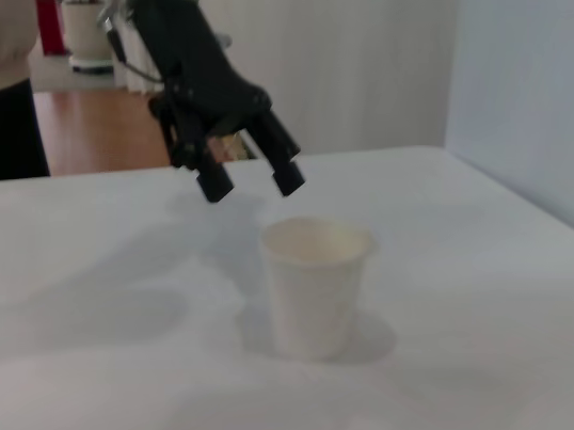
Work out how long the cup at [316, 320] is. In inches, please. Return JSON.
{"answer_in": 3.6}
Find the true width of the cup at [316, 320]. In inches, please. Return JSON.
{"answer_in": 2.2}
